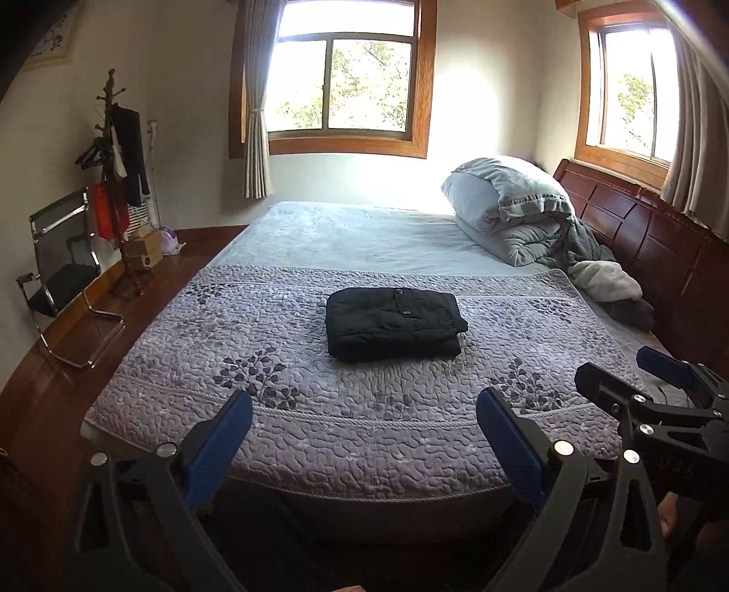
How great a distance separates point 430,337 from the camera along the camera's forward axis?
63.6 cm

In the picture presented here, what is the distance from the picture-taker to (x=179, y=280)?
184.3 centimetres

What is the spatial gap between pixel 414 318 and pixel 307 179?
1909mm

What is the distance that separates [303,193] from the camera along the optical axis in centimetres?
218.6

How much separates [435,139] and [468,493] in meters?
2.375

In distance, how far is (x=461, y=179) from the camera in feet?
4.780

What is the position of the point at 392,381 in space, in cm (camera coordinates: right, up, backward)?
(5.9, -15.6, -57.6)

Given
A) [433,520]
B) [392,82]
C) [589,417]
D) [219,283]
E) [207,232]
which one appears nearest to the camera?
[433,520]

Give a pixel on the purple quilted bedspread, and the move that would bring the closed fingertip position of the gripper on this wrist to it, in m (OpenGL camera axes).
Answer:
(318, 396), offset (-0.089, -0.141, -0.401)

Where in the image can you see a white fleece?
(605, 282)

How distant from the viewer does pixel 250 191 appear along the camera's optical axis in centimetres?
200.7

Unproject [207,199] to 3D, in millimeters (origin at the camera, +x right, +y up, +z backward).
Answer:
(-1455, 1009, -2180)

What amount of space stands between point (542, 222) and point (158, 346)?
160.4 cm

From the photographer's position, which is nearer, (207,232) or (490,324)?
(490,324)

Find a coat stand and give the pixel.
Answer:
(111,95)

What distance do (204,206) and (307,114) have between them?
1.263m

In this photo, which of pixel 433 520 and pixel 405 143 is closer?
pixel 433 520

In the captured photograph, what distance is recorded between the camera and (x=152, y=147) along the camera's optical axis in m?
1.691

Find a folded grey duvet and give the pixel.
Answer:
(515, 210)

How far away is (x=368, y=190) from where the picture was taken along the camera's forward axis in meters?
2.185

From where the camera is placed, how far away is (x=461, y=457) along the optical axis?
1.399ft

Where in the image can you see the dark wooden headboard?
(660, 242)

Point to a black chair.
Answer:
(59, 268)
